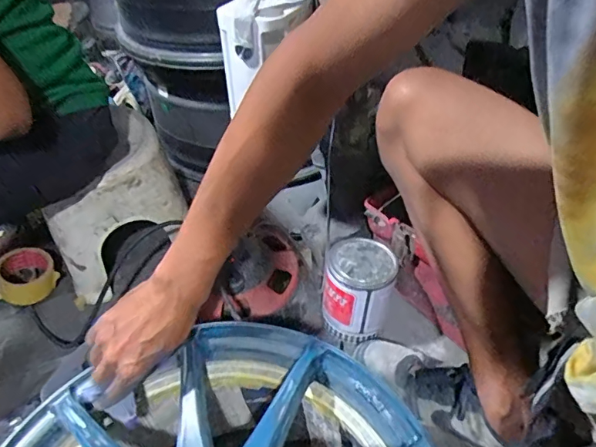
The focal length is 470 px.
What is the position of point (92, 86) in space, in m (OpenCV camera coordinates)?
(-0.282, -0.188, 0.636)

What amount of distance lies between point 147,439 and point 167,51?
61.1 centimetres

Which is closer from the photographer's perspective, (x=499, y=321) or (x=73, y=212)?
(x=499, y=321)

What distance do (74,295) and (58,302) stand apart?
0.03 metres

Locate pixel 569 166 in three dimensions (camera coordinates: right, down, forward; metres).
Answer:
(0.162, -0.034, 0.285)

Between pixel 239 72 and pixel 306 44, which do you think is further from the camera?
pixel 239 72

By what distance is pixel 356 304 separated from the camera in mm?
689

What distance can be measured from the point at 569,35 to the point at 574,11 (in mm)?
12

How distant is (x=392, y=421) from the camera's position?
0.45 m

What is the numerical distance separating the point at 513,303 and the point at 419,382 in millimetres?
172

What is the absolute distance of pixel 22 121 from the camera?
516 mm

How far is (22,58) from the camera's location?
53.8 cm

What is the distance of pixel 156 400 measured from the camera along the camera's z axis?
543mm

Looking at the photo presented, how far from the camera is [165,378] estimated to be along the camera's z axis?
53.8cm

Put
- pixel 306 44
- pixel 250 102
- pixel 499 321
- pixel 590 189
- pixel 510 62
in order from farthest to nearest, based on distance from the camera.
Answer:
1. pixel 510 62
2. pixel 499 321
3. pixel 250 102
4. pixel 306 44
5. pixel 590 189

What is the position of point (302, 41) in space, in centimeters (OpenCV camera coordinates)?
(0.4, -14.2, 36.2)

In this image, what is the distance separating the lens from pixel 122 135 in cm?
77.4

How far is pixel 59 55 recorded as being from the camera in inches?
23.22

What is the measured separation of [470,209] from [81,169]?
50.4 centimetres

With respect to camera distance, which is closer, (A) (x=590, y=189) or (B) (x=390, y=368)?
(A) (x=590, y=189)

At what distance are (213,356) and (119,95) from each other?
80.9 cm

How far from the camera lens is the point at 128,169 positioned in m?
0.74

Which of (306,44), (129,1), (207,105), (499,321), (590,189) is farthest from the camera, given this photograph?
(207,105)
